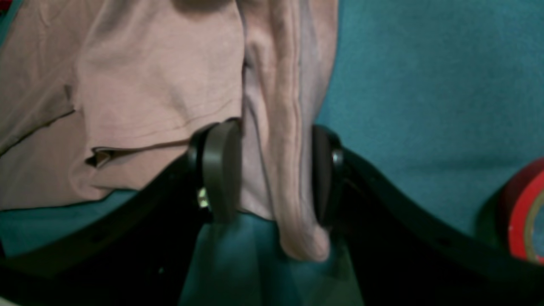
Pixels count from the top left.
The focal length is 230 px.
please estimate depth for point x=469, y=69 92 mm
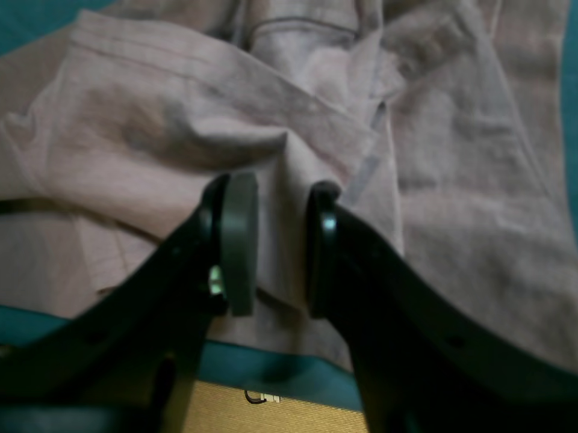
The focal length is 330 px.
please estimate depth for point x=234, y=196 91 mm
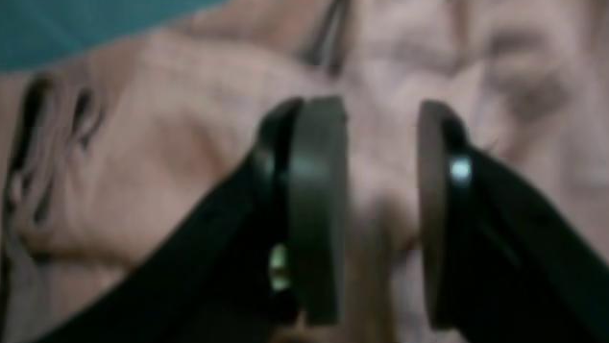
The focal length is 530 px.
please estimate depth for point x=304, y=173 86 mm
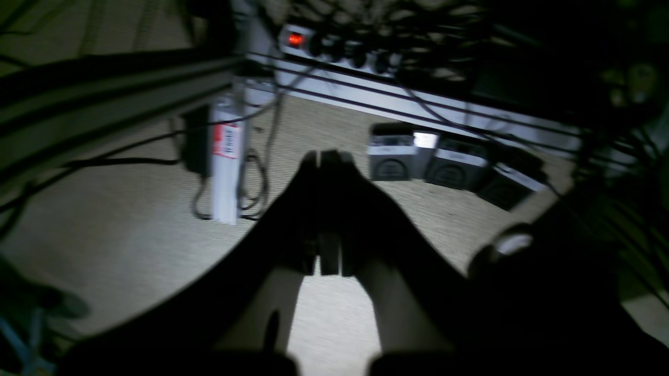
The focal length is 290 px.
please estimate depth for point x=110, y=312 1056 mm
